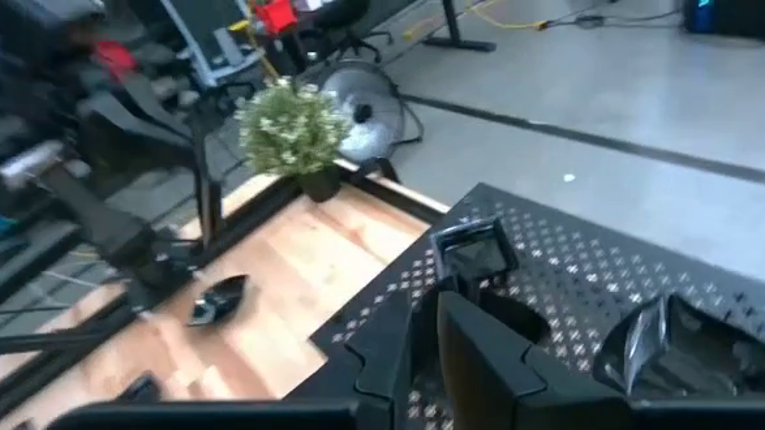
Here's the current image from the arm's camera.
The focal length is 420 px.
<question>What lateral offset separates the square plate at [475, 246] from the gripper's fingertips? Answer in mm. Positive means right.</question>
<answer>+62</answer>
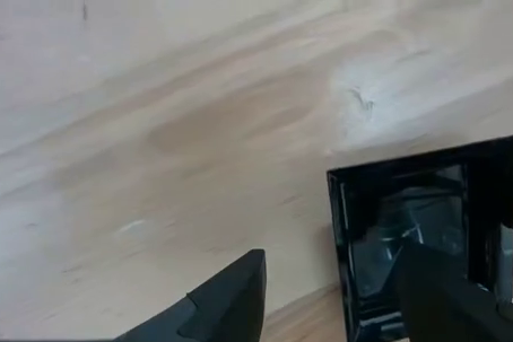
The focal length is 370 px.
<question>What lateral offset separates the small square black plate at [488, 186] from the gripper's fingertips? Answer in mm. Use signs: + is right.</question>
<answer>+48</answer>
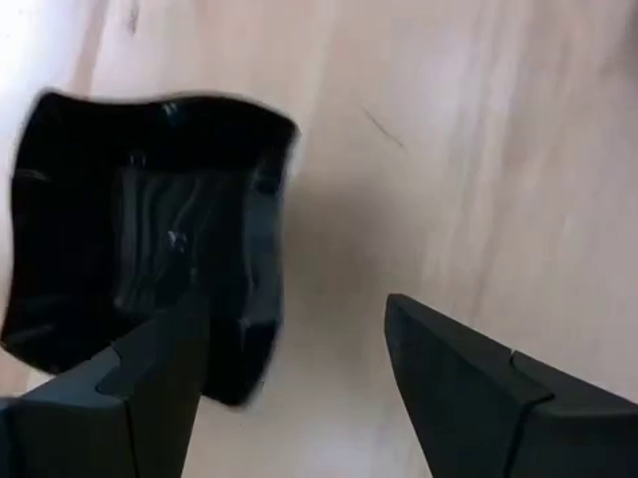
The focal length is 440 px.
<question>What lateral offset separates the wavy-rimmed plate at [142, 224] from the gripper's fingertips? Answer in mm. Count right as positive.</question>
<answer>-57</answer>
